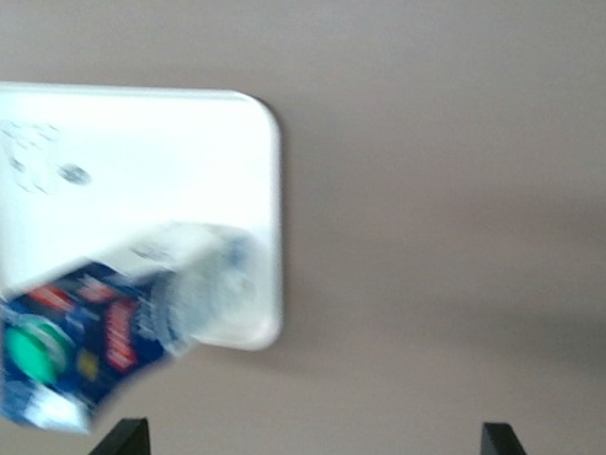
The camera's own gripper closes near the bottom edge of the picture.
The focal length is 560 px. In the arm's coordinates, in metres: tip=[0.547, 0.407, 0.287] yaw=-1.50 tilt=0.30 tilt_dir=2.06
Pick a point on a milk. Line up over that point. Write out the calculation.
Milk: pixel (109, 319)
Going straight down, the gripper lands at: (441, 224)
Gap right in the image ≈ -0.181 m
Gap up in the image ≈ -0.033 m
Image right, in the arm's axes = (cos(yaw), sin(yaw)) = (cos(-1.50), sin(-1.50)) = (0.071, -0.997)
Image up, in the arm's axes = (-sin(yaw), cos(yaw)) = (0.997, 0.071)
Move = gap right × image right + gap up × image up = -0.181 × (0.071, -0.997) + (-0.033) × (0.997, 0.071) = (-0.046, 0.178) m
Target = tip + move = (0.547, 0.407) + (-0.046, 0.178) = (0.501, 0.585) m
Length of the move = √((-0.046)² + 0.178²) = 0.184 m
Lined up already (within 0.02 m)? 0.184 ≥ 0.02, so no
